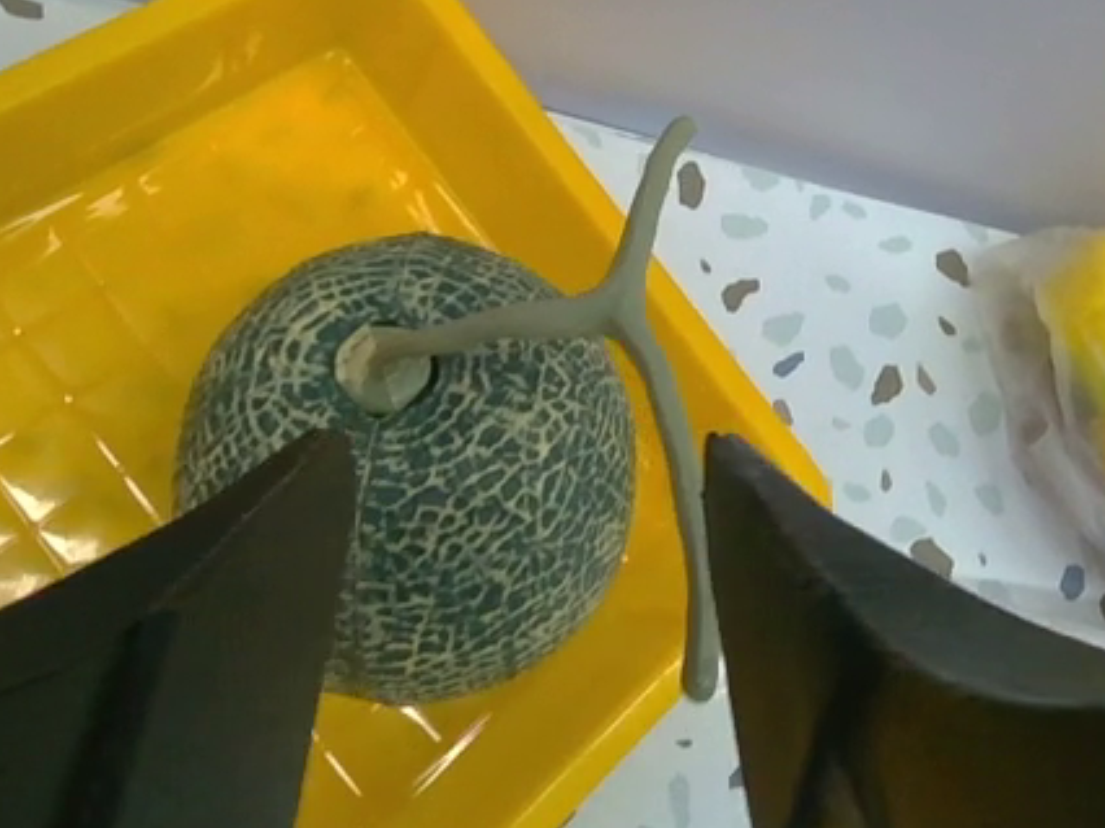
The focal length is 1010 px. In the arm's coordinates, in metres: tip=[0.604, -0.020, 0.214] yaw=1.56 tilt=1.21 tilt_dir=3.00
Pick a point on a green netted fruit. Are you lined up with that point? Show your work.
Green netted fruit: at (421, 463)
Going straight down, the gripper lands at: (425, 511)
Offset right in the image: about -0.002 m
Offset up in the image: about 0.010 m
Image right, in the arm's axes = (cos(yaw), sin(yaw)) = (cos(1.56), sin(1.56)) = (0.011, 1.000)
Image up, in the arm's axes = (-sin(yaw), cos(yaw)) = (-1.000, 0.011)
Move = offset right * image right + offset up * image up = -0.002 * (0.011, 1.000) + 0.010 * (-1.000, 0.011) = (-0.010, -0.002) m
Goal = tip + move = (0.604, -0.020) + (-0.010, -0.002) = (0.594, -0.022) m
Distance to move = sqrt((-0.010)^2 + (-0.002)^2) = 0.010 m
Lined up (within 0.02 m)? 0.010 < 0.02, so yes
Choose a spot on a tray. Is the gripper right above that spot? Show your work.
Tray: at (47, 253)
Going straight down, the gripper lands at: (425, 511)
Offset right in the image: about -0.099 m
Offset up in the image: about 0.088 m
Image right, in the arm's axes = (cos(yaw), sin(yaw)) = (cos(1.56), sin(1.56)) = (0.011, 1.000)
Image up, in the arm's axes = (-sin(yaw), cos(yaw)) = (-1.000, 0.011)
Move = offset right * image right + offset up * image up = -0.099 * (0.011, 1.000) + 0.088 * (-1.000, 0.011) = (-0.089, -0.098) m
Goal = tip + move = (0.604, -0.020) + (-0.089, -0.098) = (0.515, -0.118) m
Distance to move = sqrt((-0.089)^2 + (-0.098)^2) = 0.132 m
Lined up (within 0.02 m)? 0.132 >= 0.02, so no
